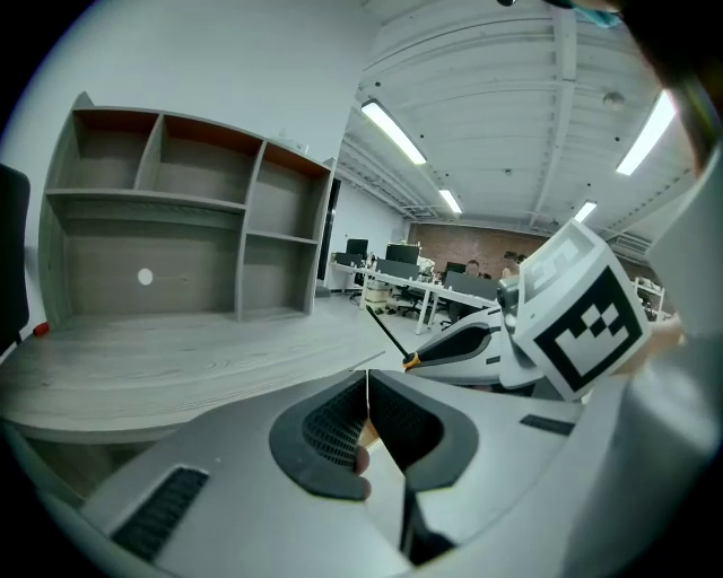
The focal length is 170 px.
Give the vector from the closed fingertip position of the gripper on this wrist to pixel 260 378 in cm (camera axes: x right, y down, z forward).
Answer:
(-20.0, 11.6, 16.1)

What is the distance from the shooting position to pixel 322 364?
0.36 m

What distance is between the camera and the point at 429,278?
105.03 inches

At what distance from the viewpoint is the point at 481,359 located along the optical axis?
0.11 metres

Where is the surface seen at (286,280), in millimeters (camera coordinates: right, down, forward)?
(-313, -32, 663)

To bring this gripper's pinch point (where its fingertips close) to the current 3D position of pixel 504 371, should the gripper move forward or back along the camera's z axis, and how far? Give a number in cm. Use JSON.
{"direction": "back", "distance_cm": 2.6}

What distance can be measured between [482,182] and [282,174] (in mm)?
3642

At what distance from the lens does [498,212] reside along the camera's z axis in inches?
137.61

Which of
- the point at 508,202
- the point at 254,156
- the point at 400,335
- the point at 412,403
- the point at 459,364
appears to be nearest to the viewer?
the point at 412,403

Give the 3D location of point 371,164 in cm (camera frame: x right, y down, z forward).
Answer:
(14.7, -226.6, 270.7)

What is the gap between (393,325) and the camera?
2685 mm

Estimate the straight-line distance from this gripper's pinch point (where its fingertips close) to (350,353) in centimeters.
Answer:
34.2

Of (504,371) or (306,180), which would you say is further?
(306,180)

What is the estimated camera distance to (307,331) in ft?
1.66

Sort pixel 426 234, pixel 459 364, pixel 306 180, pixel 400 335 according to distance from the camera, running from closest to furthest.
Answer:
pixel 459 364 < pixel 306 180 < pixel 400 335 < pixel 426 234

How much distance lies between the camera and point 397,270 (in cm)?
266.4

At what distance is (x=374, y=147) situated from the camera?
2.34m

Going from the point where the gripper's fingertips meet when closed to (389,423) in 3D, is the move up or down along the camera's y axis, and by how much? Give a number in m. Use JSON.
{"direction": "down", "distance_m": 0.022}

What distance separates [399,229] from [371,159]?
287.2cm

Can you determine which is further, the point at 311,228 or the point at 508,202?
the point at 508,202

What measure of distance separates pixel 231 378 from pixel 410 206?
4960 mm

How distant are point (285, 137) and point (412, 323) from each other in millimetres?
2972

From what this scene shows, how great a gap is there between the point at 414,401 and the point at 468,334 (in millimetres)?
127

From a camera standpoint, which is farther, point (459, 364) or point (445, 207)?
point (445, 207)

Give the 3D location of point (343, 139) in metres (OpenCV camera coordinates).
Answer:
(-0.280, -2.202, 2.039)

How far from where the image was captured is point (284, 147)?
1.331ft

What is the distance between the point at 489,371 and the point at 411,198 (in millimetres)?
4524
